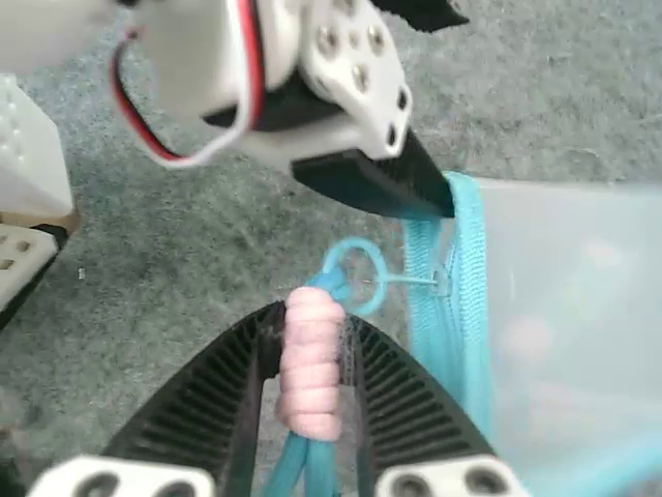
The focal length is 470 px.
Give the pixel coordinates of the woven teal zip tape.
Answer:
(459, 312)

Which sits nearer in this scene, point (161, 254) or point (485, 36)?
point (161, 254)

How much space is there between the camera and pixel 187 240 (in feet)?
0.742

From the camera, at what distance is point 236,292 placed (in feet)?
0.747

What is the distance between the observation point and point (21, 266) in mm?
201

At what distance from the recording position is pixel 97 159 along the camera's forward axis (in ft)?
0.729

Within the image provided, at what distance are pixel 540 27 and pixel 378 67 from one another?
237 millimetres

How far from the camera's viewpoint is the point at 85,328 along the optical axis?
212 mm

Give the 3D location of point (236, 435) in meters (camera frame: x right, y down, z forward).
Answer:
(-0.019, 0.035, 0.087)

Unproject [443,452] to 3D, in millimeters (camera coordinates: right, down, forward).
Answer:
(18, 36, 82)

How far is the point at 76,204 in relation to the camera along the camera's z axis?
21.8cm

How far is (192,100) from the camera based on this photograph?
0.095 metres

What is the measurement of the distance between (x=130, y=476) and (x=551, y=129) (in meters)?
0.282

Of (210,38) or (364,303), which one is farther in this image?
(364,303)

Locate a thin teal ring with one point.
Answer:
(357,272)

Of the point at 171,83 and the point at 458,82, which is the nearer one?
the point at 171,83

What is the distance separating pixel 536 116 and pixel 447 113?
5.7 centimetres

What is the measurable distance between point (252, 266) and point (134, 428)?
14.9cm

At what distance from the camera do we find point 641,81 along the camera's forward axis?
0.993 feet
